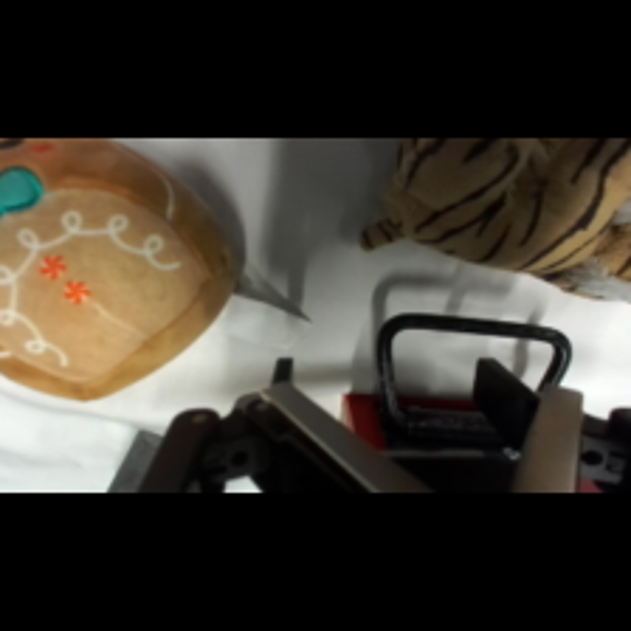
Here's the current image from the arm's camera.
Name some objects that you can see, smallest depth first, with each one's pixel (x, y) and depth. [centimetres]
- gingerbread plush toy: [111, 266], 10.7 cm
- tiger plush toy: [553, 209], 11.7 cm

